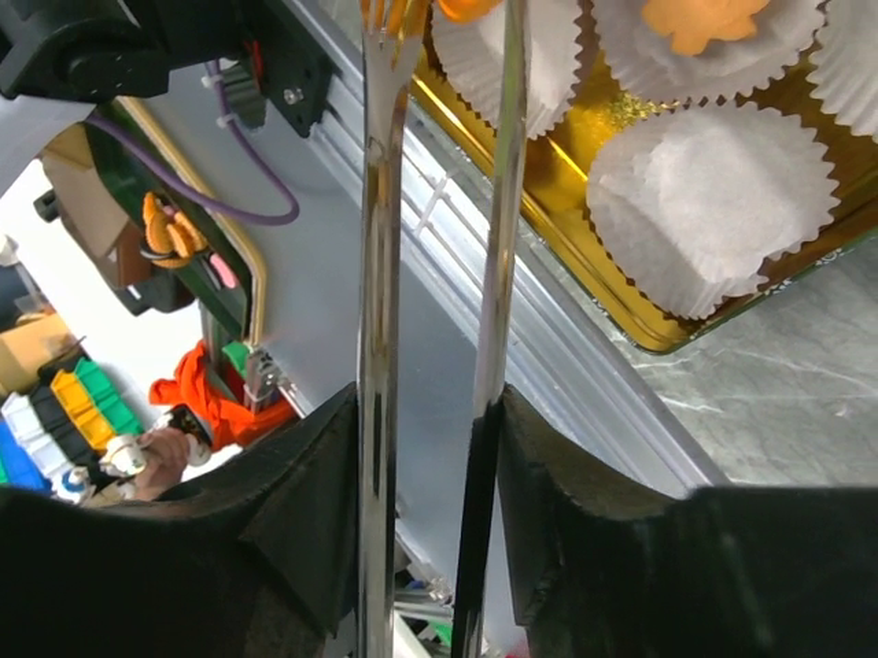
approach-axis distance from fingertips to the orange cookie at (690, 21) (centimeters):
9.8
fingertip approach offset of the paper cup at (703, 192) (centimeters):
8.8
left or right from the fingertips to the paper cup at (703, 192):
right
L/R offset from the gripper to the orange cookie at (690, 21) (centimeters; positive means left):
-7.9
